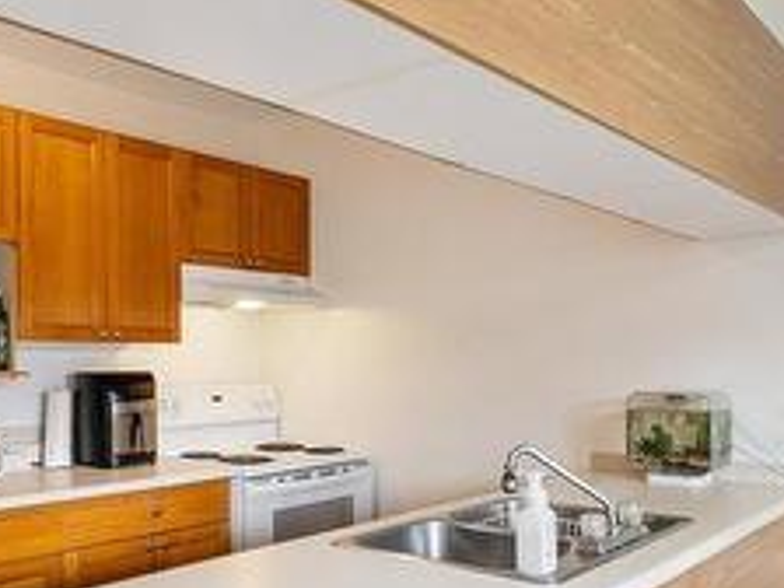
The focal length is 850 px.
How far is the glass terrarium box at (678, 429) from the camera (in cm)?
272.5
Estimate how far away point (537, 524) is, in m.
1.61
